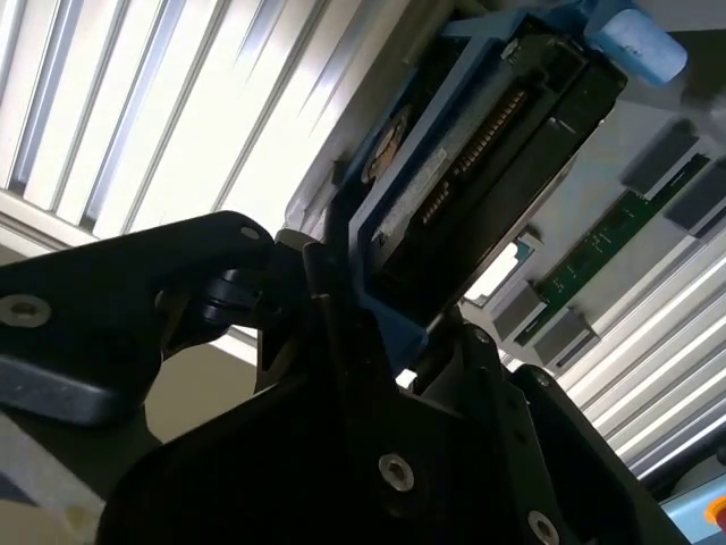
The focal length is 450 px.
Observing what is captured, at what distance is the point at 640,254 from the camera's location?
0.269 m

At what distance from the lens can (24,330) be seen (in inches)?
2.47

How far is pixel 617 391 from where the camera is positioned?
0.330 meters

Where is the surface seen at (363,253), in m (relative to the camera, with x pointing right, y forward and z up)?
(0.000, 0.121, 0.005)

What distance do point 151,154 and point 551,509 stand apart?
9.79 inches

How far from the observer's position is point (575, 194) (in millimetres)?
249

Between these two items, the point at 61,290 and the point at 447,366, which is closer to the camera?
the point at 61,290

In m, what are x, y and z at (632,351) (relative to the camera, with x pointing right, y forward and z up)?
(0.190, 0.313, -0.056)

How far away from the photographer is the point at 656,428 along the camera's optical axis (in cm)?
35.0

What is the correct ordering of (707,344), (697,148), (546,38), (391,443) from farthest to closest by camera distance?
(707,344) → (697,148) → (546,38) → (391,443)

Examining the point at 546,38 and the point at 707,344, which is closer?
the point at 546,38

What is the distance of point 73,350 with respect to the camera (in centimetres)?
6.4

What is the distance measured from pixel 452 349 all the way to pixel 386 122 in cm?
12.3

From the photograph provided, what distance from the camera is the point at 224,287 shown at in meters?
0.099

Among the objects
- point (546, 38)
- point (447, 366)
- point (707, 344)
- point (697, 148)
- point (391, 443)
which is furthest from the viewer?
point (707, 344)

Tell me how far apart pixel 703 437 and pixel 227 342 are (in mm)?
378

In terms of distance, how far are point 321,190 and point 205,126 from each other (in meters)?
0.070

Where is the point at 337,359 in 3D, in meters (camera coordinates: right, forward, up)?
(-0.004, 0.081, -0.016)

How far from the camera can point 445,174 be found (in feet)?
0.323

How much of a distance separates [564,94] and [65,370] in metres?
0.097

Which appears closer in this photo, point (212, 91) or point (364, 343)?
point (364, 343)

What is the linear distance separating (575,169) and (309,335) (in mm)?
209

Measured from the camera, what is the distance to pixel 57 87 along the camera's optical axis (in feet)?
0.749
